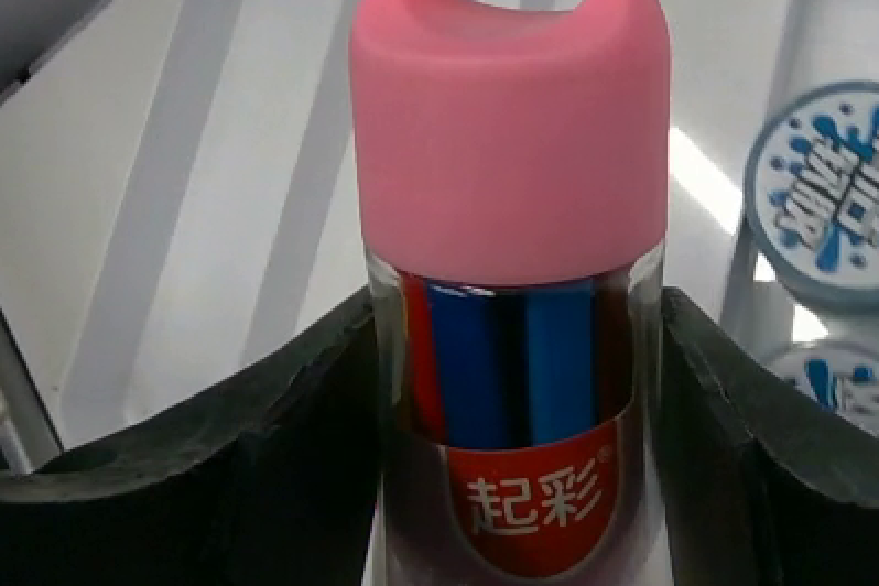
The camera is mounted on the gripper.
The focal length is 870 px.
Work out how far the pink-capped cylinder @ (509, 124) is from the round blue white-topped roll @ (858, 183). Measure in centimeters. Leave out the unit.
17.7
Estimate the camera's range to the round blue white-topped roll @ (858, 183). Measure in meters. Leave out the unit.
0.249
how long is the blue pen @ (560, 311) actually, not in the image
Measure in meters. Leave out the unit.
0.019
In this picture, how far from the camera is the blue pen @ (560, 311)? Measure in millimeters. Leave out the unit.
107
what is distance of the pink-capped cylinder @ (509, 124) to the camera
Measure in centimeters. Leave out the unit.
9.7
